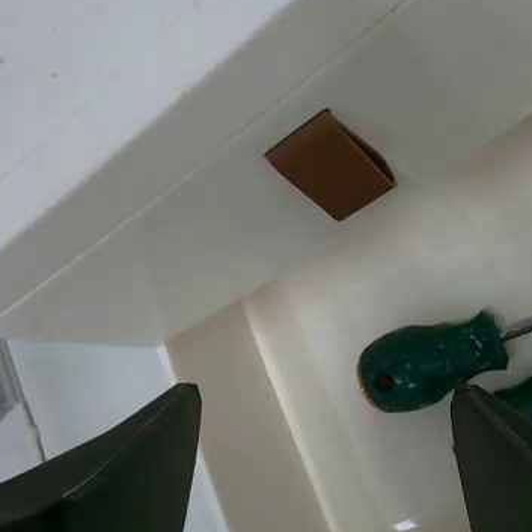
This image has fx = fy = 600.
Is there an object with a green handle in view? Yes
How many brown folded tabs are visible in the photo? One
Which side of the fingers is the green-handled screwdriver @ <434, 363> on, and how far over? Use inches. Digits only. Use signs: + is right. 1.6
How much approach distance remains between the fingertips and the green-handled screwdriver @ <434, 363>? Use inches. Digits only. 2.1
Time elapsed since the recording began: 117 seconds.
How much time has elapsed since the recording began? 117 seconds have elapsed since the recording began.
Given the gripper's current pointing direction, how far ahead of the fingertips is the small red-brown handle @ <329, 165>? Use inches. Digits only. 1.9
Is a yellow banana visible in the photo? No, there is no yellow banana visible in the photo.
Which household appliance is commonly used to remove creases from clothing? An iron
